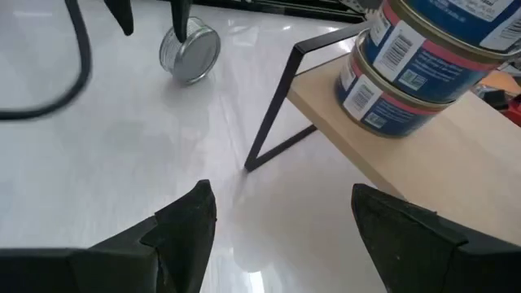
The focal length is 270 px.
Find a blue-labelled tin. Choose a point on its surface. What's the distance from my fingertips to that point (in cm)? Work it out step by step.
Where the fingertips would meet: pixel (287, 192), depth ~ 10.9 cm
Blue-labelled tin: pixel (387, 112), depth ~ 19.0 cm
Ahead = object depth - fingertip depth = 19.0 - 10.9 = 8.1 cm
Right of the fingertips ~ 8.1 cm
Down from the fingertips ~ -4.4 cm
Distance = sqrt(ahead**2 + right**2 + down**2) = sqrt(8.1**2 + 8.1**2 + (-4.4)**2) = 12.3 cm
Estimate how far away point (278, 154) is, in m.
0.37
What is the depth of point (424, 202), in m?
0.19
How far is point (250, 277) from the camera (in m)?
0.27
